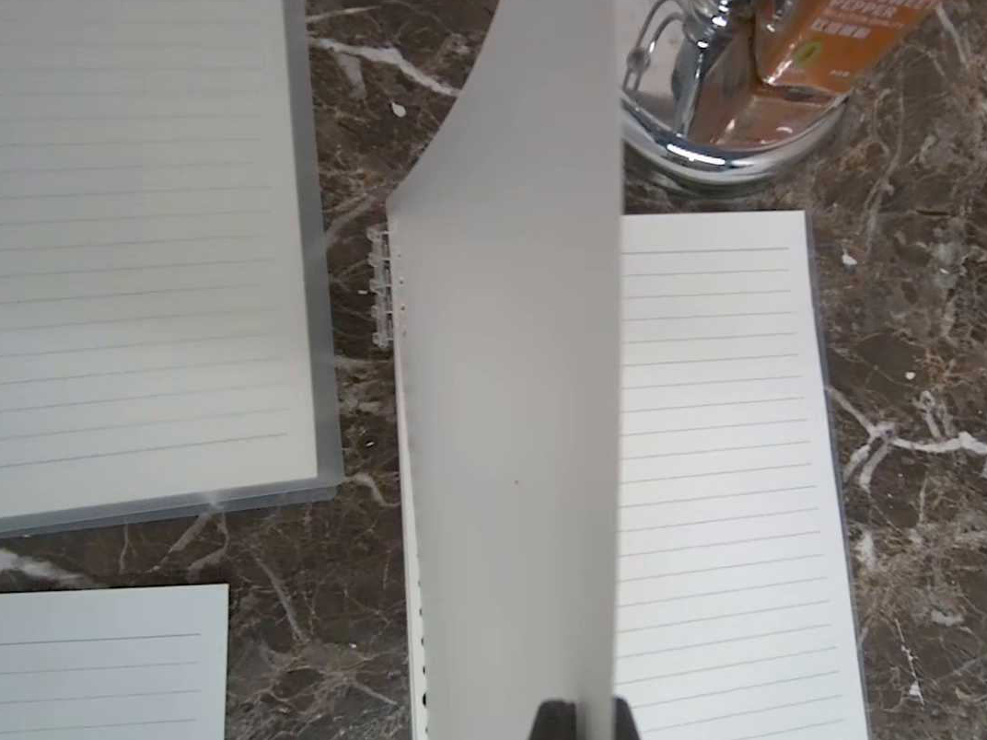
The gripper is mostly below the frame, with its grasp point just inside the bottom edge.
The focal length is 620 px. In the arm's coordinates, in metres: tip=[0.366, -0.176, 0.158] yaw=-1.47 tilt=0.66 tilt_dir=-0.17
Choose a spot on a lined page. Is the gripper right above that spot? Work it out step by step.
Lined page: pixel (735, 612)
Spot straight below the gripper: (501, 591)
Gap right in the image ≈ 0.094 m
Gap up in the image ≈ -0.011 m
Image right, in the arm's axes = (cos(yaw), sin(yaw)) = (cos(-1.47), sin(-1.47)) = (0.101, -0.995)
Image up, in the arm's axes = (-sin(yaw), cos(yaw)) = (0.995, 0.101)
Move = gap right × image right + gap up × image up = 0.094 × (0.101, -0.995) + (-0.011) × (0.995, 0.101) = (-0.001, -0.095) m
New position = tip + move = (0.366, -0.176) + (-0.001, -0.095) = (0.365, -0.271) m
Length of the move = √((-0.001)² + (-0.095)²) = 0.095 m
Lined up (within 0.02 m)? 0.095 ≥ 0.02, so no
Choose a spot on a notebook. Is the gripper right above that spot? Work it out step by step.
Notebook: pixel (23, 332)
Spot straight below the gripper: (501, 591)
Gap right in the image ≈ -0.164 m
Gap up in the image ≈ 0.087 m
Image right, in the arm's axes = (cos(yaw), sin(yaw)) = (cos(-1.47), sin(-1.47)) = (0.101, -0.995)
Image up, in the arm's axes = (-sin(yaw), cos(yaw)) = (0.995, 0.101)
Move = gap right × image right + gap up × image up = -0.164 × (0.101, -0.995) + 0.087 × (0.995, 0.101) = (0.070, 0.172) m
New position = tip + move = (0.366, -0.176) + (0.070, 0.172) = (0.436, -0.004) m
Length of the move = √(0.070² + 0.172²) = 0.186 m
Lined up (within 0.02 m)? 0.186 ≥ 0.02, so no
